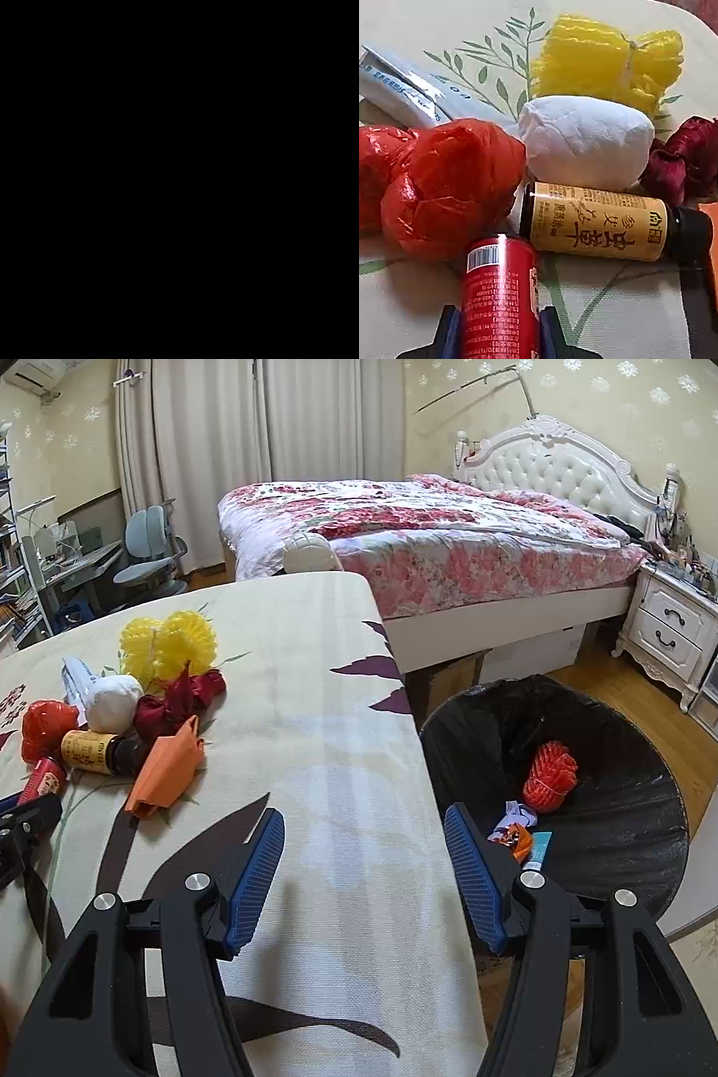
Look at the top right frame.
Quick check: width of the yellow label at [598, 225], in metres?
0.023 m
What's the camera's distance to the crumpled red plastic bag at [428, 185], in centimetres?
11.9 cm
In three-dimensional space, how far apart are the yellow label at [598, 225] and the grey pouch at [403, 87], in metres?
0.110 m
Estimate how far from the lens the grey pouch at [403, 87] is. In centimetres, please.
17.6 cm
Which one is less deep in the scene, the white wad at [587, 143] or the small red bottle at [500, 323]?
the small red bottle
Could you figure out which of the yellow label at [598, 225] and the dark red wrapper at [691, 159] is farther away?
the dark red wrapper
